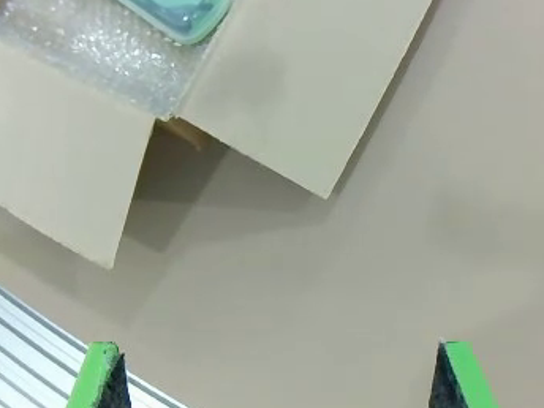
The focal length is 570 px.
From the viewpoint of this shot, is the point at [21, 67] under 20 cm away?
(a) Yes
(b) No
b
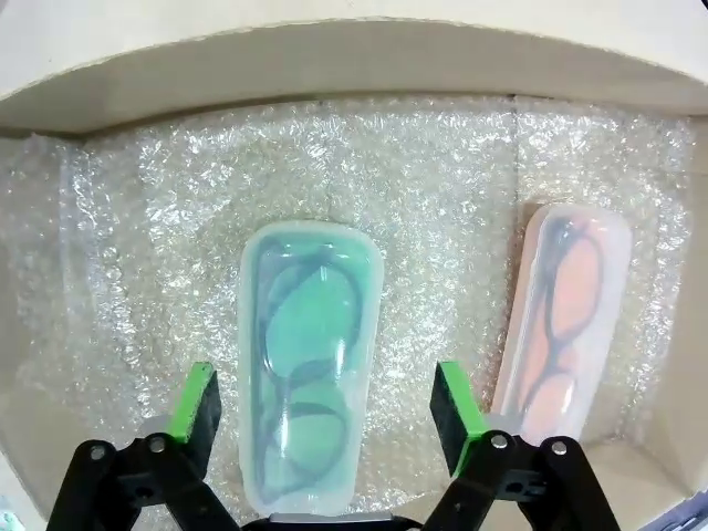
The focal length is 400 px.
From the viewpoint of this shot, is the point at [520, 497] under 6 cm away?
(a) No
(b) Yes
a
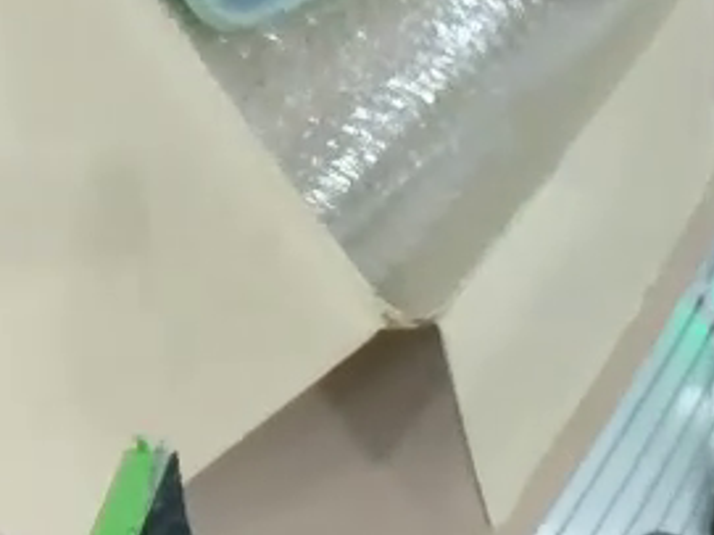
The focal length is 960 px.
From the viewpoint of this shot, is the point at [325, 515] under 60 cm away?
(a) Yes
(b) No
a
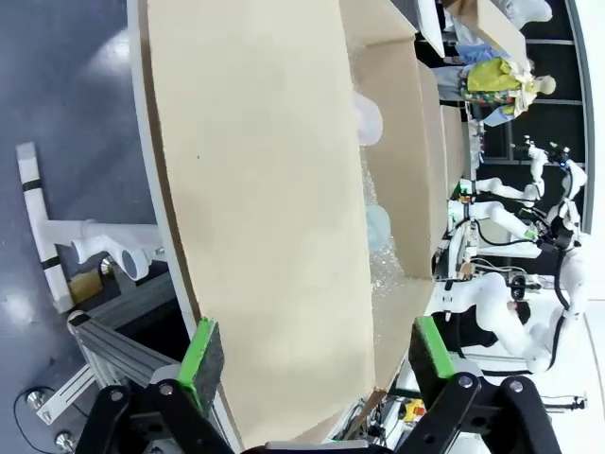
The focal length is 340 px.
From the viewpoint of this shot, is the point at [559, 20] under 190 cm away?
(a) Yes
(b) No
b
